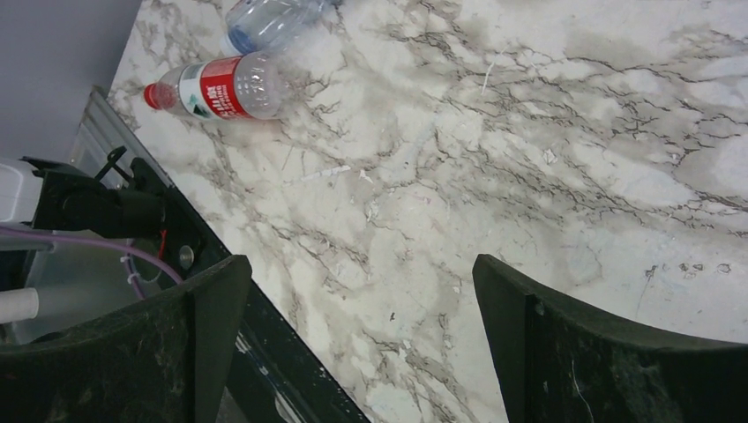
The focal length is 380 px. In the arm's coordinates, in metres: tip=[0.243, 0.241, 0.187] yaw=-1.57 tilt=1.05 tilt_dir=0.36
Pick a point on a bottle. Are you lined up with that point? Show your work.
Bottle: at (235, 87)
Where the gripper would land if lowered vertically: (482, 250)
Error right in the image ≈ -0.209 m
Error up in the image ≈ 0.153 m
Image right, in the arm's axes = (cos(yaw), sin(yaw)) = (cos(-1.57), sin(-1.57)) = (0.001, -1.000)
Image up, in the arm's axes = (-sin(yaw), cos(yaw)) = (1.000, 0.001)
Move = error right · image right + error up · image up = -0.209 · (0.001, -1.000) + 0.153 · (1.000, 0.001) = (0.153, 0.209) m
Goal = tip + move = (0.243, 0.241) + (0.153, 0.209) = (0.396, 0.450) m
Distance to move = √(0.153² + 0.209²) = 0.259 m
Lined up (within 0.02 m)? 0.259 ≥ 0.02, so no
